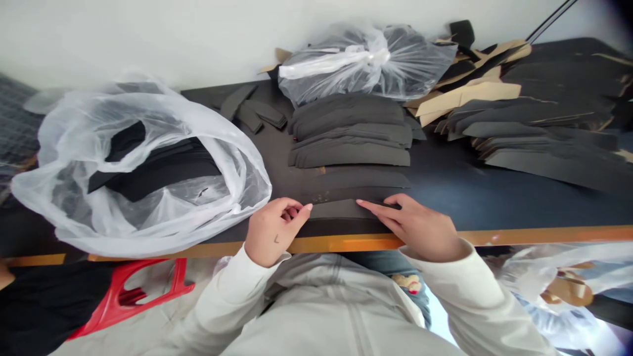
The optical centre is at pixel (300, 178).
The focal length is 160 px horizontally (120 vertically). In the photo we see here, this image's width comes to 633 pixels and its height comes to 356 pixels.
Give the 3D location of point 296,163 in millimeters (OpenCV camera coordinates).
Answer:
(-9, -41, 323)

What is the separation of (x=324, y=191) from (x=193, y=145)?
0.289 meters

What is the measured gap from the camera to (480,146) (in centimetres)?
29.7

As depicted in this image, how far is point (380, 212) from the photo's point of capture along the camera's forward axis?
0.247 m

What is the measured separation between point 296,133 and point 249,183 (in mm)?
168

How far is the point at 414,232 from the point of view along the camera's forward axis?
0.693 feet

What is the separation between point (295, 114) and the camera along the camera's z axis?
0.312 meters

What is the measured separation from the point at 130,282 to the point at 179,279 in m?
0.419

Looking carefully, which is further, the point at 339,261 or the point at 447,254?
the point at 339,261

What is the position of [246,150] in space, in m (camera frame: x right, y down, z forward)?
(-0.108, -0.072, 0.310)

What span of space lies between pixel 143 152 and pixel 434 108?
583 mm

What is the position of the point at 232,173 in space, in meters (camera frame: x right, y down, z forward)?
(-0.130, -0.012, 0.297)

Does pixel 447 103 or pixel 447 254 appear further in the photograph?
pixel 447 103

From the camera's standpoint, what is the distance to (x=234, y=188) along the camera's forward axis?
289 mm

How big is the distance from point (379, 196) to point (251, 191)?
0.244 metres

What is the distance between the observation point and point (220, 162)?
30.3 centimetres

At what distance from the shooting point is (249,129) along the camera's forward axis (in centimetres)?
38.7

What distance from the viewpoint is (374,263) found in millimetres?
354

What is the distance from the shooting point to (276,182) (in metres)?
0.324

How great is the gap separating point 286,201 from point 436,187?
0.900 ft
